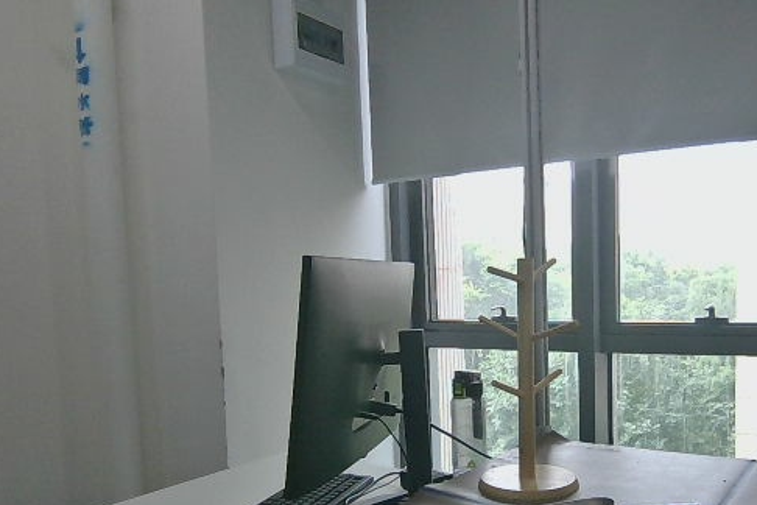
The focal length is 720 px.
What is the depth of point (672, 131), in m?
2.443
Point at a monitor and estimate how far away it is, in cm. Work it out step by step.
Location: (359, 353)
Endpoints: (359, 459), (374, 260)
Size in the image = √((374 − 359)² + (459 − 260)²) = 200 px
Physical size ≈ 31.5 cm
Depth = focal length × physical size / size in the image = 720 × 31.5 / 200 = 113.4 cm
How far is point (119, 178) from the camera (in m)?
2.415
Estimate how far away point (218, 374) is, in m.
2.333
